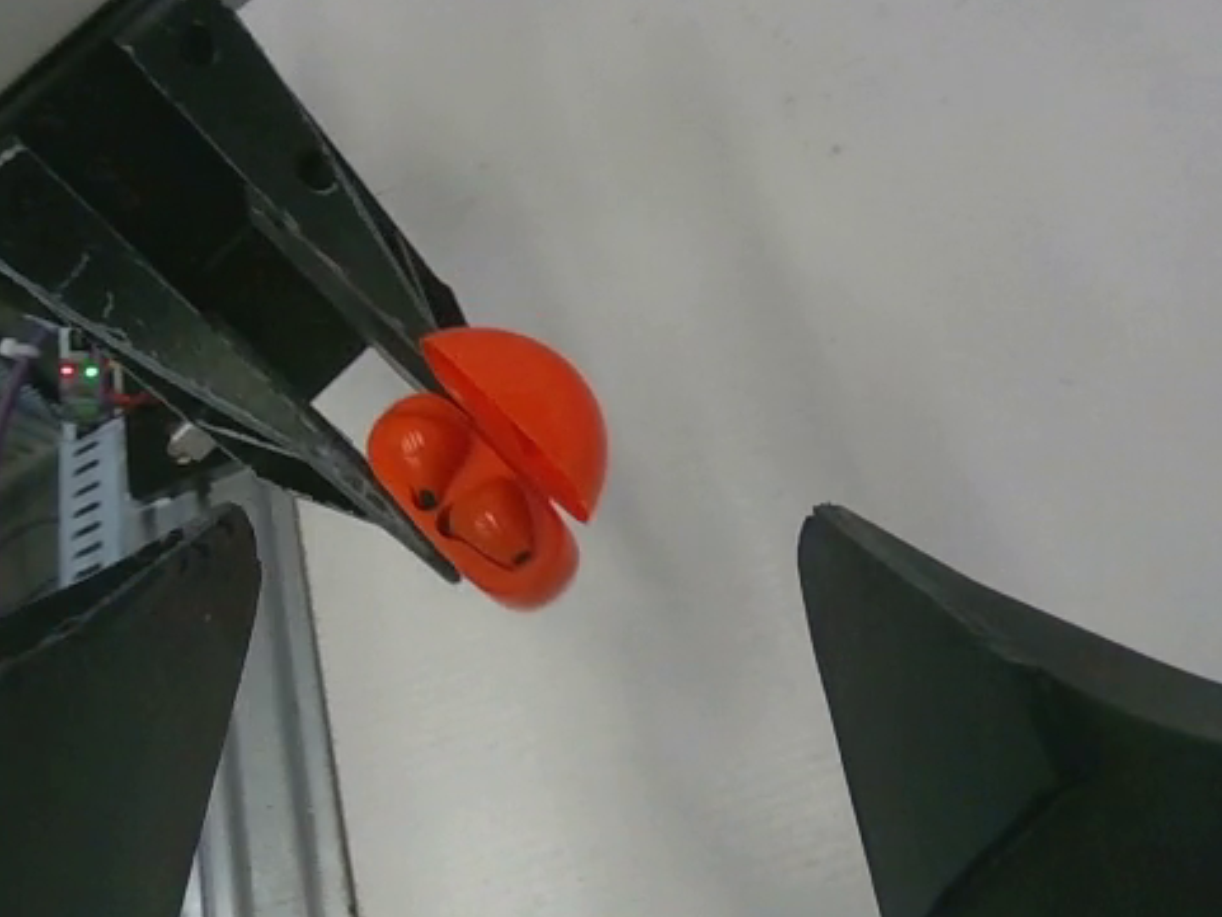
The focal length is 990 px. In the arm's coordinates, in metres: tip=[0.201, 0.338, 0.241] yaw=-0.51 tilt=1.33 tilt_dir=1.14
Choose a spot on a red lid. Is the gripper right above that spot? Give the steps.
Red lid: at (527, 400)
Spot straight below the gripper: (741, 718)
Error right in the picture ~ -0.005 m
Error up in the picture ~ 0.027 m
Picture right, in the arm's axes = (cos(yaw), sin(yaw)) = (cos(-0.51), sin(-0.51)) = (0.873, -0.488)
Picture up, in the arm's axes = (-sin(yaw), cos(yaw)) = (0.488, 0.873)
Move = error right * picture right + error up * picture up = -0.005 * (0.873, -0.488) + 0.027 * (0.488, 0.873) = (0.009, 0.026) m
New position = tip + move = (0.201, 0.338) + (0.009, 0.026) = (0.210, 0.364) m
Distance to move = sqrt(0.009**2 + 0.026**2) = 0.028 m
Lined up (within 0.02 m)? 0.028 >= 0.02, so no
